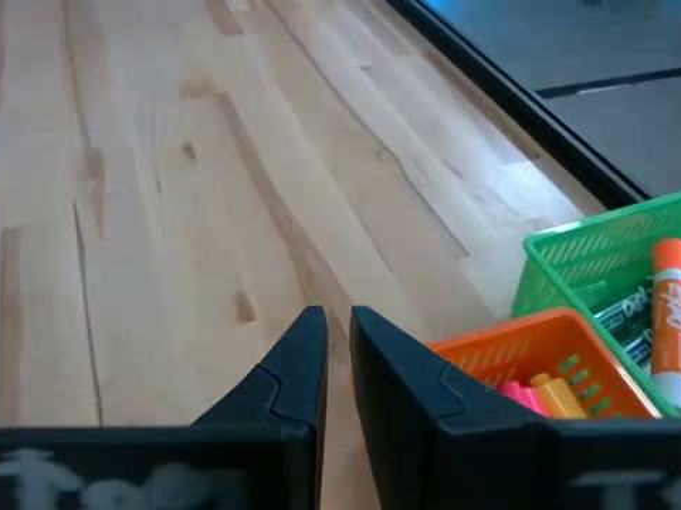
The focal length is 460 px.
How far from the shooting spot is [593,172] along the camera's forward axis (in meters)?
0.36

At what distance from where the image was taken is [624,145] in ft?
6.56

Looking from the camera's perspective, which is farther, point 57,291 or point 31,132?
point 31,132

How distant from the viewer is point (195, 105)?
0.37 meters

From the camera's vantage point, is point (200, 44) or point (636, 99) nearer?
point (200, 44)

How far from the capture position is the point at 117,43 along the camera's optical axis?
16.36 inches

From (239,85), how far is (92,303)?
0.776 feet

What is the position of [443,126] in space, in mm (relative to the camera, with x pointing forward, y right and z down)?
(395, 85, -108)

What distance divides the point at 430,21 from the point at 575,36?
2.63 m

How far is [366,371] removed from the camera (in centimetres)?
9.0

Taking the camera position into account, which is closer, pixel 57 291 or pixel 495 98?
pixel 57 291

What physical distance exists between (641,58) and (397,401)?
10.235 ft

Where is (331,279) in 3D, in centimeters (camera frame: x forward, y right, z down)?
(27.9, -0.6, 1.5)

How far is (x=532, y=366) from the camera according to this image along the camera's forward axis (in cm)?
22.5

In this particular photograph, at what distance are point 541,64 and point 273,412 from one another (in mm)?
2713

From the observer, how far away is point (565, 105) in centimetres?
214.7

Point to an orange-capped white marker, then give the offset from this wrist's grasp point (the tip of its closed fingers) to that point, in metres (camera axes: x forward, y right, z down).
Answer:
(673, 325), offset (0.136, 0.166, 0.018)

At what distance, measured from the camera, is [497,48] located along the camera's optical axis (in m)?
2.44
